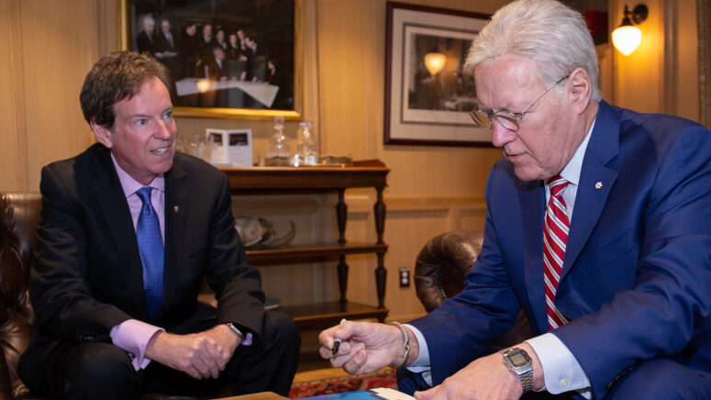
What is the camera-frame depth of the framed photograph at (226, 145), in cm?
435.2
